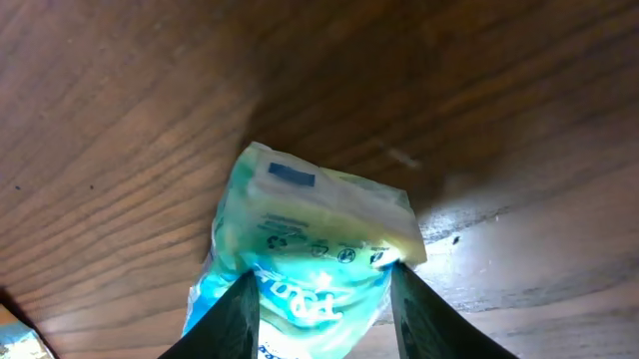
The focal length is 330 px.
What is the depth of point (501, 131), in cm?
7.8
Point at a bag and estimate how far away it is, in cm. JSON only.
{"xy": [316, 227], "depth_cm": 8.3}
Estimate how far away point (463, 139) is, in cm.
8.2
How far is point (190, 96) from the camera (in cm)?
9.4
